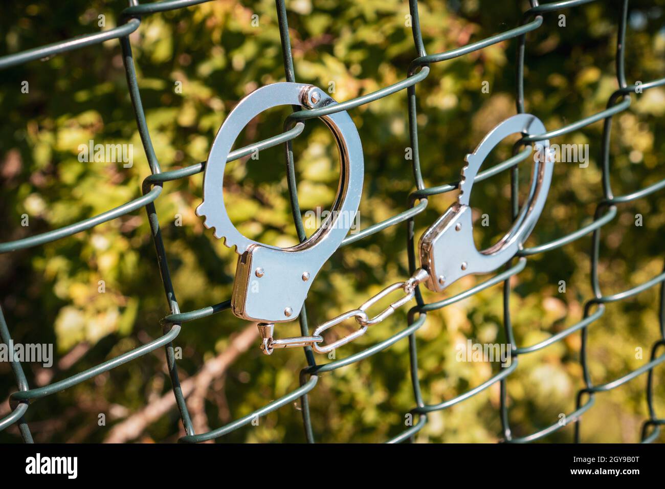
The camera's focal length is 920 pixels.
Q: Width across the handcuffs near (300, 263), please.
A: 89 mm
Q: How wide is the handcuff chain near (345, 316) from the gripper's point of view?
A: 10 mm
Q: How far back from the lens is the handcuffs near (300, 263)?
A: 325 mm
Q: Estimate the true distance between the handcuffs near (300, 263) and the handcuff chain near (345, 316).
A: 26 mm
